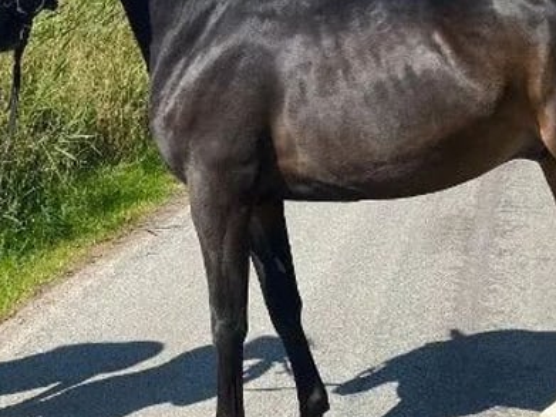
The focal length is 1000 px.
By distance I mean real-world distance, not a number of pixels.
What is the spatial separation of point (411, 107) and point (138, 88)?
6758 millimetres

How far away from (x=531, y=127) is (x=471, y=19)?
0.44 metres

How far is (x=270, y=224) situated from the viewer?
12.9 ft

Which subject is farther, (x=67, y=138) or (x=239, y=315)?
(x=67, y=138)

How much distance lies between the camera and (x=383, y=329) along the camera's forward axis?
516 cm

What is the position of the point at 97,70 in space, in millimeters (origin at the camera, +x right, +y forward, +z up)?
(-1678, 9513, 1292)

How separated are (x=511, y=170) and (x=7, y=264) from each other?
182 inches

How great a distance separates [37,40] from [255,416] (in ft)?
19.8

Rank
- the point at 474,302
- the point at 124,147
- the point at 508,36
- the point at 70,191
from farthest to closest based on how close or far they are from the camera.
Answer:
the point at 124,147 > the point at 70,191 > the point at 474,302 > the point at 508,36

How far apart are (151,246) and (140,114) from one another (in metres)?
3.12

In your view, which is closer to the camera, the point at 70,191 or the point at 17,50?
the point at 17,50

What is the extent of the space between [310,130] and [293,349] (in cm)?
97

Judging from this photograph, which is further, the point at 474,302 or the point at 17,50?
the point at 474,302

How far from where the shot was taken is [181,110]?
141 inches

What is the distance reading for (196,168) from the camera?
3562 millimetres

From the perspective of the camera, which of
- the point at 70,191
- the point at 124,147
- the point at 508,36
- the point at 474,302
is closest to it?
the point at 508,36

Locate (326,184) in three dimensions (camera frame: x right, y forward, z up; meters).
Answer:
(0.17, 3.58, 0.09)

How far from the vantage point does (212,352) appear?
5026 millimetres

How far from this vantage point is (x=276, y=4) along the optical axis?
3.65 metres

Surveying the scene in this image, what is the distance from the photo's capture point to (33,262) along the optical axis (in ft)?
22.0

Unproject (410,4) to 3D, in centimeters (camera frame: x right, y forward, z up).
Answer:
(47, 354, 73)

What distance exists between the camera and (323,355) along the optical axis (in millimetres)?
4900

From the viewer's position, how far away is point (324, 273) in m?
6.12
